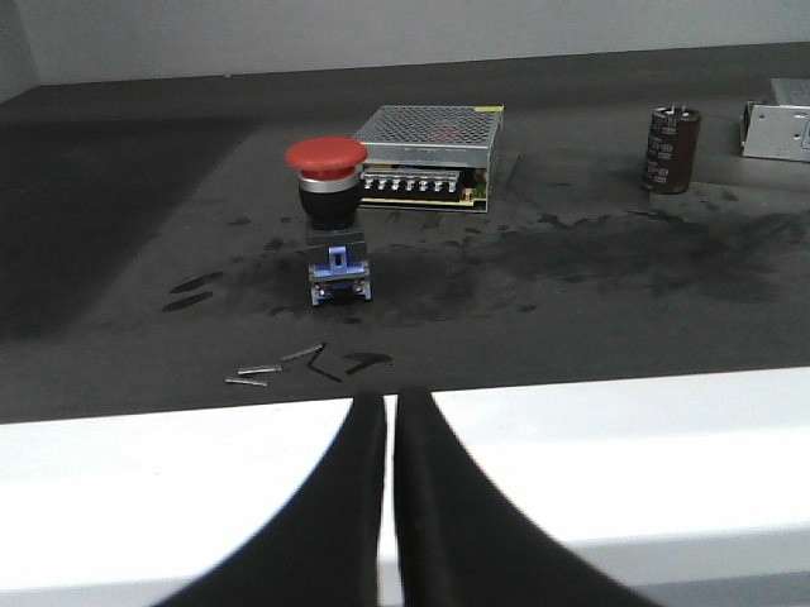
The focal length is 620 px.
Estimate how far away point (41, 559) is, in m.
0.18
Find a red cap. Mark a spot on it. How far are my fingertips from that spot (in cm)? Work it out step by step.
Where the fingertips would meet: pixel (391, 432), depth ≈ 12.0 cm
Red cap: pixel (324, 158), depth ≈ 28.4 cm
Ahead = object depth − fingertip depth = 28.4 − 12.0 = 16.4 cm
Right of the fingertips ≈ -3.0 cm
Down from the fingertips ≈ -8.3 cm
Total distance = √(ahead² + right² + down²) = √(16.4² + (-3.0)² + (-8.3)²) = 18.6 cm
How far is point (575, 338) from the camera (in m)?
0.28
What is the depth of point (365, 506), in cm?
7.9
